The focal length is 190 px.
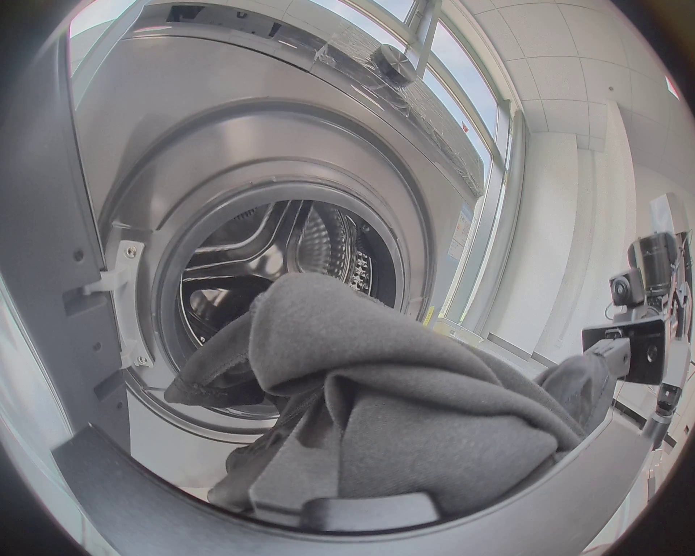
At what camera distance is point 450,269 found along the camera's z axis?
339 mm

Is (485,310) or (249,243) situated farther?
(485,310)

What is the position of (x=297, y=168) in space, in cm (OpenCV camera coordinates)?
(-4.6, -9.9, 15.5)

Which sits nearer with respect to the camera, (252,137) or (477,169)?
(252,137)

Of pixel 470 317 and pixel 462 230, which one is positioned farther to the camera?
pixel 470 317

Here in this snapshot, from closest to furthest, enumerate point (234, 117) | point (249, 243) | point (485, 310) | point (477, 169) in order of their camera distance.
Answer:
point (234, 117)
point (477, 169)
point (249, 243)
point (485, 310)

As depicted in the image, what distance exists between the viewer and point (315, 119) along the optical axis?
5.58 inches

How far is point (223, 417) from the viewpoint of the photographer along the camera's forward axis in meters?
0.19

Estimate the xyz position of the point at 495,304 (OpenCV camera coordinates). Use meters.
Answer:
(1.702, 0.317, 1.807)

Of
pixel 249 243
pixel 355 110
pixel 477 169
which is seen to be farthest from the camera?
pixel 249 243

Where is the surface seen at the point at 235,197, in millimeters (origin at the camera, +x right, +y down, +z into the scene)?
(-92, -66, 135)

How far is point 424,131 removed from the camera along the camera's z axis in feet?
0.64

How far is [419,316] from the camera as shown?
33.2 cm

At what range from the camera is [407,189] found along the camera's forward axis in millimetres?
223

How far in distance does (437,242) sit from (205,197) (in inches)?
12.18

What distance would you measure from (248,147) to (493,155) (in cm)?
245.3

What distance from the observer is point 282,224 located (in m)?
0.43

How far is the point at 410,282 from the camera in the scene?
29.3 centimetres

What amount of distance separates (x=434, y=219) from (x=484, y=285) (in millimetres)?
1987

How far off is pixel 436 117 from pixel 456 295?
1.93m

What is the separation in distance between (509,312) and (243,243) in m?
2.51

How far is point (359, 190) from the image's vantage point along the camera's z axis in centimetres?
19.5

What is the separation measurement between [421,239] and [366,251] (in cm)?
8.7
